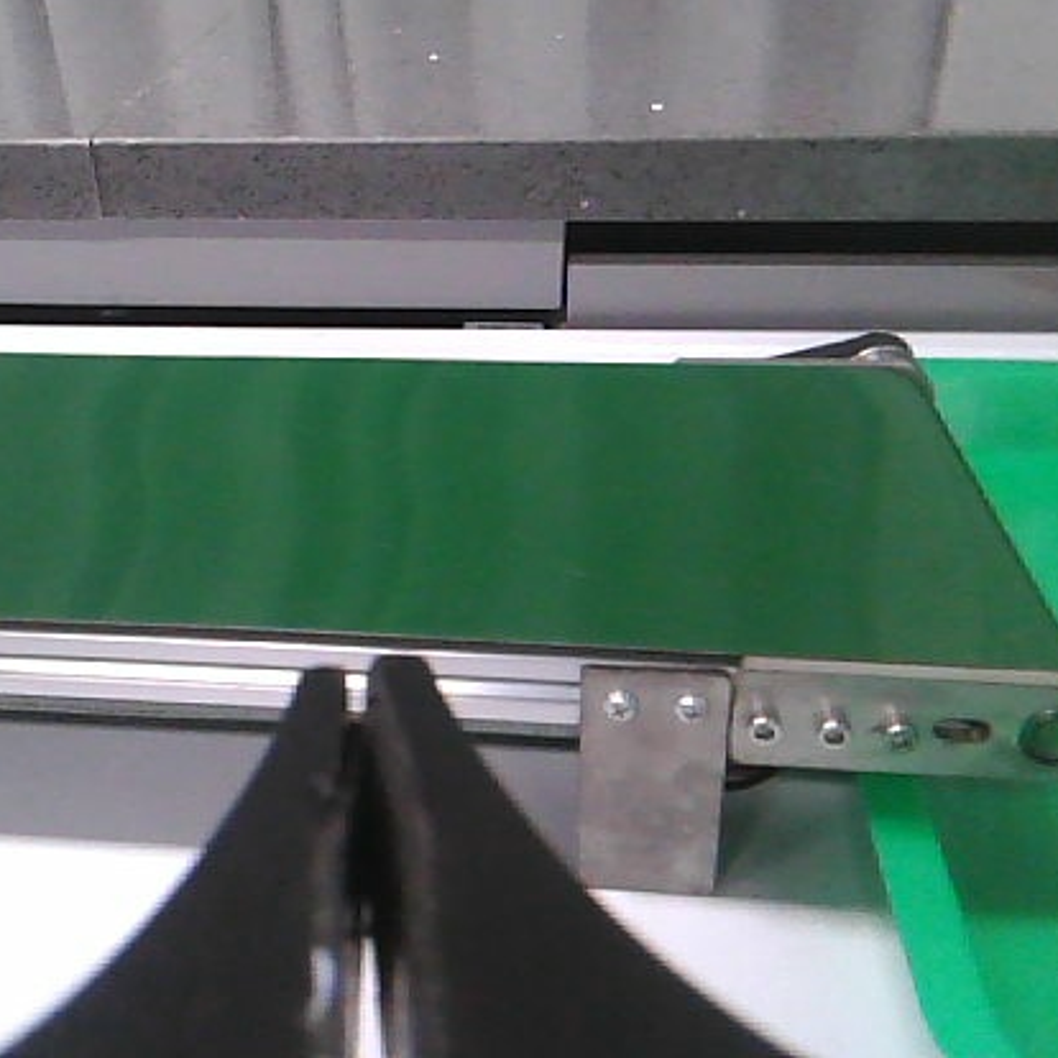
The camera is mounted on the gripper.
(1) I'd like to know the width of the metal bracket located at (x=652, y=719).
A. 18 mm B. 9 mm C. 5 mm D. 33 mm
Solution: D
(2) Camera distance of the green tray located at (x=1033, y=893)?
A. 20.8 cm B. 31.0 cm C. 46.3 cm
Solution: B
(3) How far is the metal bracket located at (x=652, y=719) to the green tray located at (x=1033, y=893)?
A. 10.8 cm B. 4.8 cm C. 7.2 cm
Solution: A
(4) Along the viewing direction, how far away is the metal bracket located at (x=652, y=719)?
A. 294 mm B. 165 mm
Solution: A
